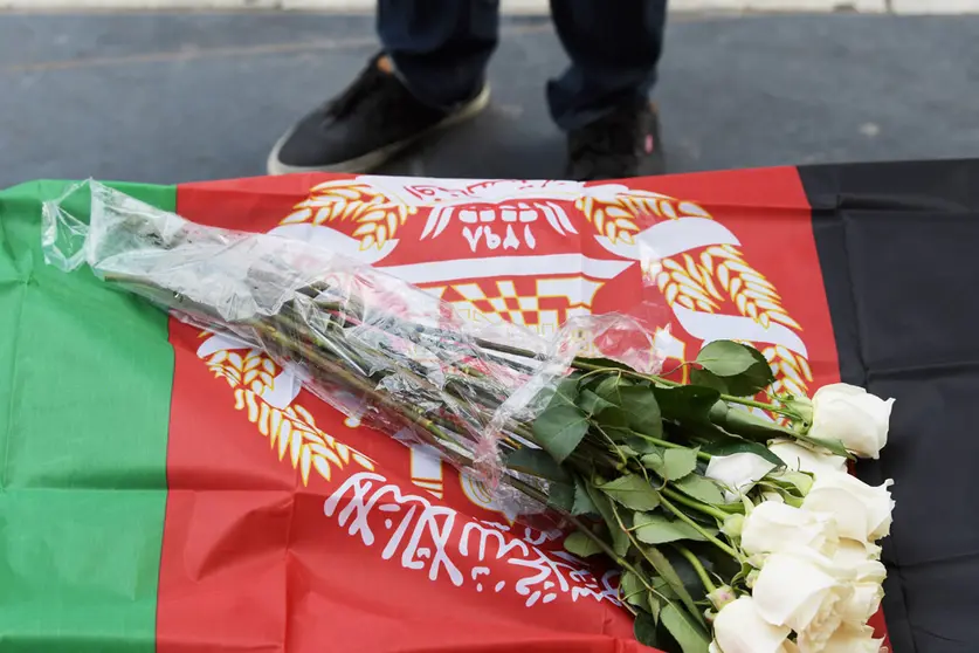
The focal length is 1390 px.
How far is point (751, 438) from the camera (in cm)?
92.1
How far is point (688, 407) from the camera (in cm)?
90.7
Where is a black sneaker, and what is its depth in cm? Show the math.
Position in the image: (364, 125)
Opposite edges: (268, 160), (488, 88)
Size in pixels = sqrt((488 - 268)^2 + (160 - 88)^2) = 231 px
True size ≈ 22.4 cm
Depth = focal length * true size / size in pixels = 1390 * 22.4 / 231 = 134.8 cm
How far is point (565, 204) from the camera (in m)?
1.076
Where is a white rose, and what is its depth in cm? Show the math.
Position in the image: (853, 506)
Opposite edges: (811, 488), (890, 521)
Size in pixels = sqrt((890 - 811)^2 + (521 - 488)^2) = 86 px
True size ≈ 5.2 cm
Depth = focal length * true size / size in pixels = 1390 * 5.2 / 86 = 84.0 cm
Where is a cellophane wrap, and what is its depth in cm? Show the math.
Position in the image: (346, 327)
Opposite edges: (47, 224), (655, 369)
Size in pixels = sqrt((655 - 47)^2 + (369 - 224)^2) = 625 px
True size ≈ 44.0 cm
Depth = focal length * true size / size in pixels = 1390 * 44.0 / 625 = 97.9 cm
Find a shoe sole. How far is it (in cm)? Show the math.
Position in the image: (380, 152)
Opposite edges: (270, 173), (488, 103)
Size in pixels = sqrt((488 - 270)^2 + (173 - 103)^2) = 229 px
True size ≈ 22.4 cm
Depth = focal length * true size / size in pixels = 1390 * 22.4 / 229 = 136.0 cm
